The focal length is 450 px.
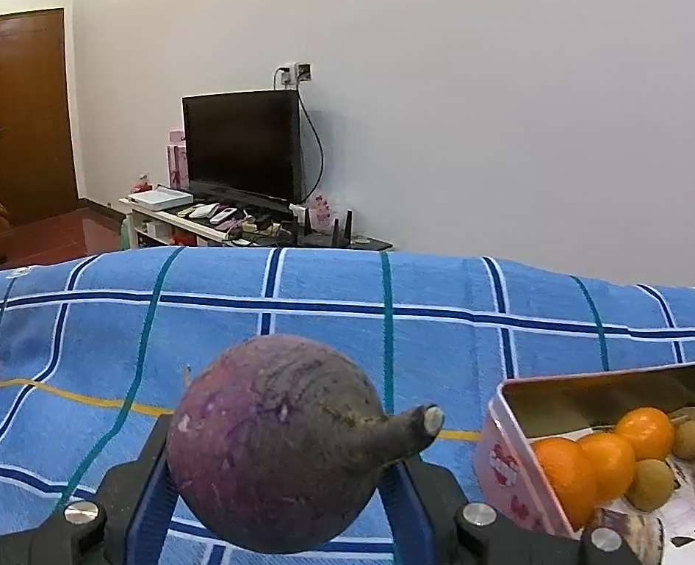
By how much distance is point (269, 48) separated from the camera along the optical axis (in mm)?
1744

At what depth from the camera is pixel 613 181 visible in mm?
1058

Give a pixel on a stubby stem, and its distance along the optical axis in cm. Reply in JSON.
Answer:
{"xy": [399, 435], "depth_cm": 7.9}

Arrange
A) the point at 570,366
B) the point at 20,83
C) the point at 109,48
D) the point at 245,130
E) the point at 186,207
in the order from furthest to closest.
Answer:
the point at 20,83 → the point at 109,48 → the point at 186,207 → the point at 245,130 → the point at 570,366

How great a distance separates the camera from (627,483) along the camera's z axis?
0.592ft

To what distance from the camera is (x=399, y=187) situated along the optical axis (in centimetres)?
154.3

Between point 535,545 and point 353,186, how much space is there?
1.66 m

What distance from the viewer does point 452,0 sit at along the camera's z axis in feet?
3.91

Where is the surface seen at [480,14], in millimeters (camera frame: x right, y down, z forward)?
(430, -806, 1153)

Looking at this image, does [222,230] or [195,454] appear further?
[222,230]

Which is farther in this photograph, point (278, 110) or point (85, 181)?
point (85, 181)

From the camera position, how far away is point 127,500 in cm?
7.4

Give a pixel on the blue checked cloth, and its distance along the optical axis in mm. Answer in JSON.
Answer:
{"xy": [308, 303], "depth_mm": 290}

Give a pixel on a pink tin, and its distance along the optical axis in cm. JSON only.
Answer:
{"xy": [507, 450], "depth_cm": 18.6}

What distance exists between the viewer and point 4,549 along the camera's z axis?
5.4 cm

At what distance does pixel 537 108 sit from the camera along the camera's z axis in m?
1.15

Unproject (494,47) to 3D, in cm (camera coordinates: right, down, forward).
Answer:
(45.9, -69.6, 116.9)

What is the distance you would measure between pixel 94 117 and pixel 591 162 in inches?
145.64

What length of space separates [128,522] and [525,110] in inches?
53.33

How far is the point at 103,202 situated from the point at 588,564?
416.7 centimetres
